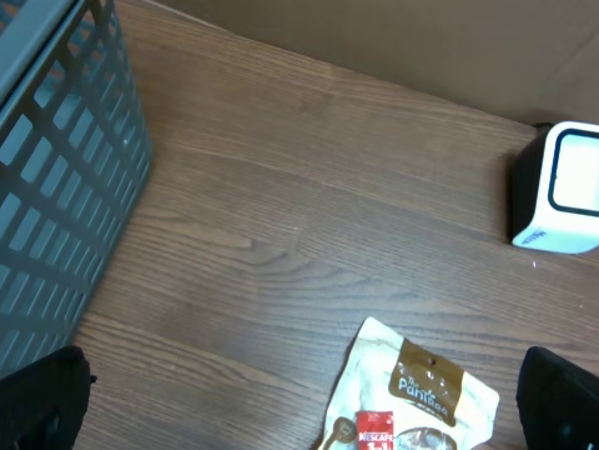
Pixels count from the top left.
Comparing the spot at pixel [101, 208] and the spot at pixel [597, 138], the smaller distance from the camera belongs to the spot at pixel [101, 208].
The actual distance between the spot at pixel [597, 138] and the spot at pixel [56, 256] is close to 0.503 m.
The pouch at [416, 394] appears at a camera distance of 0.381 m.
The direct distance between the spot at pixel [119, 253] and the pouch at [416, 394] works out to 0.329 m.
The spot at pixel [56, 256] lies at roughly 0.283 m from the camera.
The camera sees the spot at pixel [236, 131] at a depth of 0.480 m.
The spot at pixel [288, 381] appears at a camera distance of 0.399 m.
